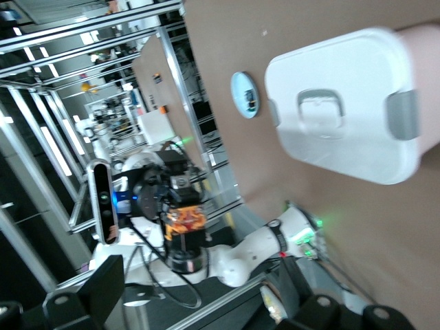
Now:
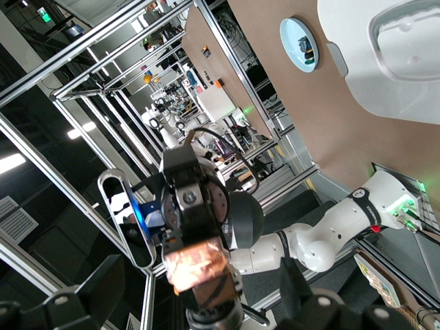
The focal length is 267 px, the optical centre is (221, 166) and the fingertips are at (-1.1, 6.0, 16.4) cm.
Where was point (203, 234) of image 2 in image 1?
[193, 202]
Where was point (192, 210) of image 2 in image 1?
[184, 189]
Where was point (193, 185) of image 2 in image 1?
[183, 176]
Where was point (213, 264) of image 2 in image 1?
[196, 221]
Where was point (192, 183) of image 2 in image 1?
[182, 174]
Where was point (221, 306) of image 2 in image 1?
[193, 251]
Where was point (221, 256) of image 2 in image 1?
[202, 217]
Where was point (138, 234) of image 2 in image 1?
[111, 215]
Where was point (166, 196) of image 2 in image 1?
[143, 187]
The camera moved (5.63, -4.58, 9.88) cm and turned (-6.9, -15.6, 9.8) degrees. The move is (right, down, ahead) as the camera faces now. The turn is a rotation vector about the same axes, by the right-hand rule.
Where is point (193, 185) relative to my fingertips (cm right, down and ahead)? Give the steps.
Match in image 1: (183, 176)
Lens distortion: small
Without the rotation = (183, 176) rotated by (6.9, 15.6, -9.8) degrees = (255, 144)
Parallax in x = 255 - 193 = 62 px
Pixels from centre = 255 - 221 = 34 px
Depth = (focal length * move right - pixels from centre * move ahead) / parallax = (267 * 5.63 - 34 * 9.88) / 62 = (1503.21 - 335.92) / 62 = 1167.29 / 62 = 18.8 cm
Right of the camera = (x - centre x) * depth / focal length = (193 - 221) * 18.8 / 267 = -2.0 cm
Down from the camera = (y - centre y) * depth / focal length = (185 - 166) * 18.8 / 267 = 1.3 cm
Offset = (right, down, depth) - fingertips = (-2.0, 1.3, 18.8) - (-1.1, 6.0, 16.4) = (-0.9, -4.7, 2.4) cm
Between the fingers? no
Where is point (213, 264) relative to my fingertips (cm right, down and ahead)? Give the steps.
Match in image 1: (196, 221)
Lens distortion: small
Without the rotation = (196, 221) rotated by (6.9, 15.6, -9.8) degrees = (276, 186)
Parallax in y = 186 - 264 = -78 px
Pixels from centre = 186 - 166 = 20 px
Depth = (focal length * move down - pixels from centre * move ahead) / parallax = (267 * (-4.58) - 20 * 9.88) / (-78) = (-1222.86 - 197.6) / (-78) = -1420.46 / (-78) = 18.2 cm
Right of the camera = (x - centre x) * depth / focal length = (213 - 221) * 18.2 / 267 = -0.5 cm
Down from the camera = (y - centre y) * depth / focal length = (264 - 166) * 18.2 / 267 = 6.7 cm
Offset = (right, down, depth) - fingertips = (-0.5, 6.7, 18.2) - (-1.1, 6.0, 16.4) = (0.6, 0.7, 1.8) cm
Between the fingers? no
